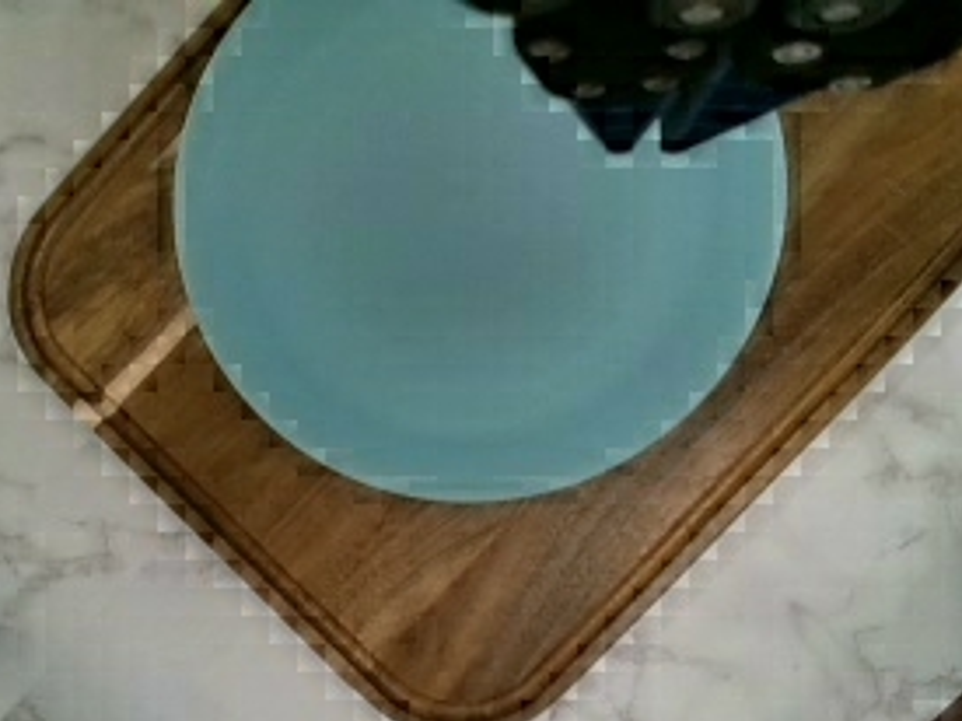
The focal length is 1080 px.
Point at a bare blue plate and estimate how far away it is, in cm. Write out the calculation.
Pixel: (477, 288)
Opposite edges: (181, 158), (729, 361)
Span in pixels = √((729 - 181)² + (361 - 158)²) = 584 px
Actual span ≈ 24.6 cm
Depth = focal length · actual span / span in pixels = 1080 · 24.6 / 584 = 45.5 cm
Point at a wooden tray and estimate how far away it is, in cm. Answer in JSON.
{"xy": [456, 603], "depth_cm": 46.0}
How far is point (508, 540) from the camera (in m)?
0.46
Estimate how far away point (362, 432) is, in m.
0.45
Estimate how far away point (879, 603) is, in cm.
45.3
